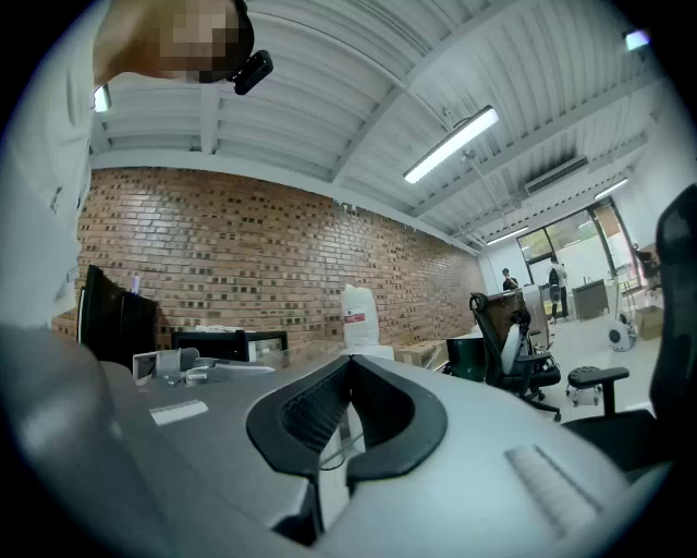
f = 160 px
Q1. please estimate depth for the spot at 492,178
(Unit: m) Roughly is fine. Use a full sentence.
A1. The spot at 492,178 sits 1.92m from the camera.

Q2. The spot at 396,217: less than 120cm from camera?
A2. no

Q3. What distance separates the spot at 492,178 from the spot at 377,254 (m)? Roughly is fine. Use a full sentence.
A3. The 3D distance between the spot at 492,178 and the spot at 377,254 comes to 2.35m.

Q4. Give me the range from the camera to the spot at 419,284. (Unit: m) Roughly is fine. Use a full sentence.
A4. The depth of the spot at 419,284 is 2.21m.

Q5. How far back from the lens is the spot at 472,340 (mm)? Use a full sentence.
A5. In this image, the depth of the spot at 472,340 is roughly 1557mm.

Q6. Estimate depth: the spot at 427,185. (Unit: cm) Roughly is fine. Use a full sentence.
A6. The depth of the spot at 427,185 is 220cm.

